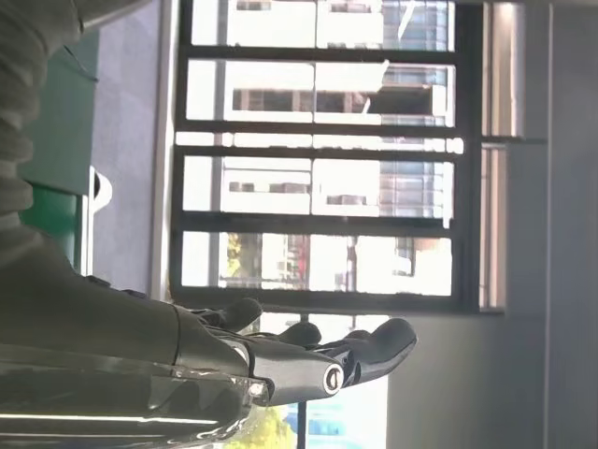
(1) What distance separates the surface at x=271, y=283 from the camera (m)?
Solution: The depth of the surface at x=271, y=283 is 2.86 m.
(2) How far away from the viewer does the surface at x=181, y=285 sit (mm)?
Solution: Looking through the camera, the surface at x=181, y=285 is about 2937 mm away.
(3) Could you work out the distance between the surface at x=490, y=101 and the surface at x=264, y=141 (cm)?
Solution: Going straight from the surface at x=490, y=101 to the surface at x=264, y=141 covers 159 cm.
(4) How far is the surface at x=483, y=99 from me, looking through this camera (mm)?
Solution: From the lens, the surface at x=483, y=99 is about 2715 mm away.
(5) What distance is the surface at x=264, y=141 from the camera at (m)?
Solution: The range from the camera to the surface at x=264, y=141 is 2.94 m.
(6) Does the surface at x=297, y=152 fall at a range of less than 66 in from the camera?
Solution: No
